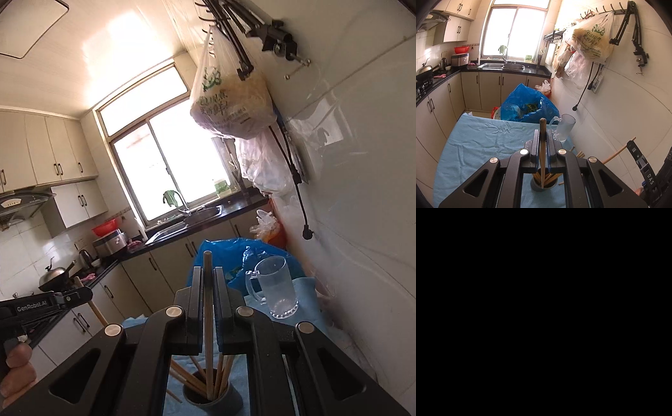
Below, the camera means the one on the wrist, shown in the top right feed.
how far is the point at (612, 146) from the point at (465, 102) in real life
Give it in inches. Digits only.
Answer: 79.7
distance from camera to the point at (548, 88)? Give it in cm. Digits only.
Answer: 123.0
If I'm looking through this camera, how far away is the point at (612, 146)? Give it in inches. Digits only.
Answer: 14.6
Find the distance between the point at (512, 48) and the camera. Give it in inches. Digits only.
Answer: 63.1
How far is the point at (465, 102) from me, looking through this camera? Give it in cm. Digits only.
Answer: 136.4
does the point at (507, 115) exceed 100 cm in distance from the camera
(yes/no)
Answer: No.
